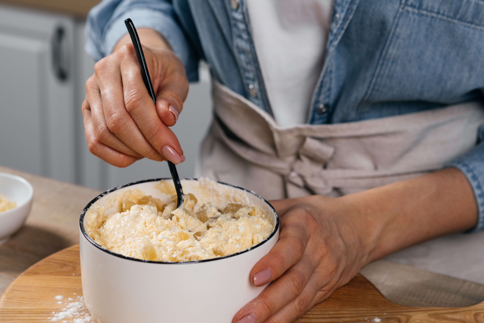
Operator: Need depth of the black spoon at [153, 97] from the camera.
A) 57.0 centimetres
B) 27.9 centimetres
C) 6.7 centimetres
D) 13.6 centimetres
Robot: A)
